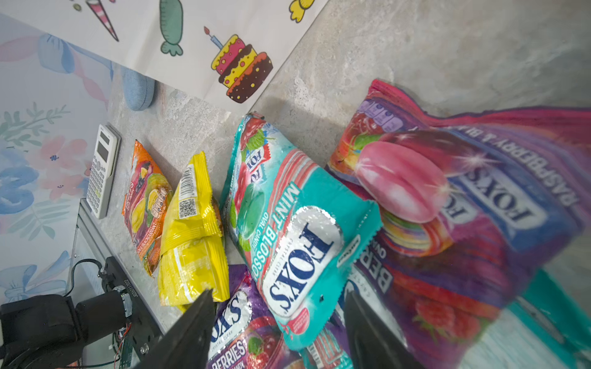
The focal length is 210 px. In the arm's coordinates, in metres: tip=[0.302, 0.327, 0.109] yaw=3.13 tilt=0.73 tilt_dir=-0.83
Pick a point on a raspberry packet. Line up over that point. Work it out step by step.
Raspberry packet: pixel (479, 192)
Going straight down, the gripper lands at: (318, 273)
Offset right in the picture ~ 0.074 m
Offset up in the picture ~ 0.048 m
Picture right, in the arm's axes = (cos(yaw), sin(yaw)) = (cos(3.13), sin(3.13)) = (-1.000, 0.012)
Picture up, in the arm's axes = (-sin(yaw), cos(yaw)) = (-0.012, -1.000)
Move = offset right * picture right + offset up * picture up = 0.074 * (-1.000, 0.012) + 0.048 * (-0.012, -1.000) = (-0.075, -0.047) m
New position = tip + move = (0.302, 0.327) + (-0.075, -0.047) = (0.227, 0.280) m
Length of the move = sqrt((-0.075)**2 + (-0.047)**2) = 0.089 m
Already lined up (within 0.02 m)? 0.089 >= 0.02, so no
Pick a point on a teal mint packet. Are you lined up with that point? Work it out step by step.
Teal mint packet: pixel (287, 224)
Going straight down, the gripper lands at: (318, 273)
Offset right in the picture ~ -0.020 m
Offset up in the picture ~ 0.028 m
Picture right, in the arm's axes = (cos(yaw), sin(yaw)) = (cos(3.13), sin(3.13)) = (-1.000, 0.012)
Picture up, in the arm's axes = (-sin(yaw), cos(yaw)) = (-0.012, -1.000)
Move = offset right * picture right + offset up * picture up = -0.020 * (-1.000, 0.012) + 0.028 * (-0.012, -1.000) = (0.020, -0.028) m
New position = tip + move = (0.302, 0.327) + (0.020, -0.028) = (0.322, 0.299) m
Length of the move = sqrt(0.020**2 + (-0.028)**2) = 0.034 m
Lined up (within 0.02 m)? 0.034 >= 0.02, so no
